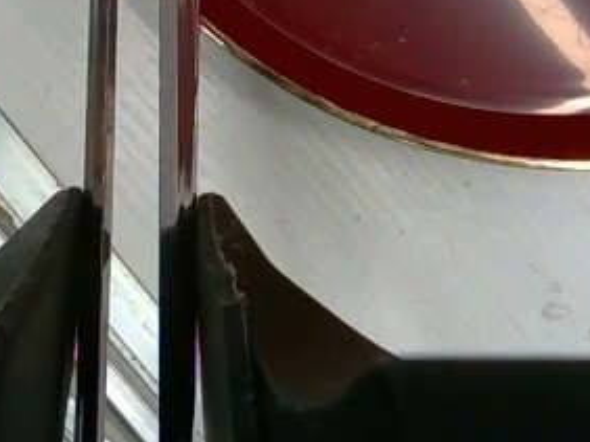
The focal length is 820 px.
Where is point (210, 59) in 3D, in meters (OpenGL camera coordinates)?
(-0.026, 0.050, -0.252)

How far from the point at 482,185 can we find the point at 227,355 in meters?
0.19

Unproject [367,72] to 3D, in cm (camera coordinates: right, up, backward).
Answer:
(2.1, 4.5, -24.8)

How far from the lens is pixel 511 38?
24.6cm

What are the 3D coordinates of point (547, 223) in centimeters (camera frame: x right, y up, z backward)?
(7.6, 0.0, -26.4)

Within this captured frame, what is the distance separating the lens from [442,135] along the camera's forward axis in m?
0.24

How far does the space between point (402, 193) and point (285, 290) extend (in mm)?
167

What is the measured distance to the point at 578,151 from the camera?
0.24m

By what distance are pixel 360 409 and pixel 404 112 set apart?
8.11 inches

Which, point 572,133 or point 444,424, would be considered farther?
point 572,133

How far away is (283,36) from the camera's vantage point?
0.798 feet

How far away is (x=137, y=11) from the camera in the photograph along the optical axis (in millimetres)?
248

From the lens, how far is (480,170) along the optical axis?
26.0cm

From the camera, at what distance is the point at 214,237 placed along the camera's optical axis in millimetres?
119

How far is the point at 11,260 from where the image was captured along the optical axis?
105 millimetres

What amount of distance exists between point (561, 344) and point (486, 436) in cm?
25.3

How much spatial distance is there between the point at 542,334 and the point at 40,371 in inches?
8.03

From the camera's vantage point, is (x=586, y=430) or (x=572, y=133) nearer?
(x=586, y=430)

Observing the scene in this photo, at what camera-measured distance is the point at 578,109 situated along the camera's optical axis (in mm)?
251

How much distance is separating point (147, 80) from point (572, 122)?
0.417 ft
